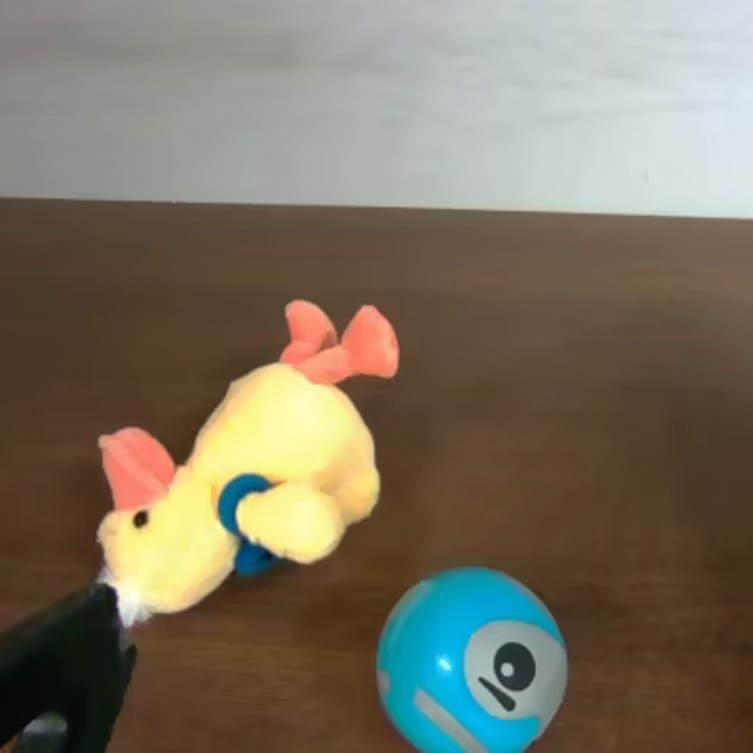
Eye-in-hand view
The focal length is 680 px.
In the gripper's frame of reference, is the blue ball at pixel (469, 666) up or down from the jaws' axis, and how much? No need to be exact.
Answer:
The gripper's vertical error to the blue ball at pixel (469, 666), expressed in its own frame, is 8 cm down.
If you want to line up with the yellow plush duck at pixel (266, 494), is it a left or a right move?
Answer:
From the hand's current position, the yellow plush duck at pixel (266, 494) is to the left.
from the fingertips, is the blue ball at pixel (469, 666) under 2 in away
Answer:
no
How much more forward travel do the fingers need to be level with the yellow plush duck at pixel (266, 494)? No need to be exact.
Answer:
Looking down the gripper's axis, the fingertips are behind the yellow plush duck at pixel (266, 494) by 13 cm.
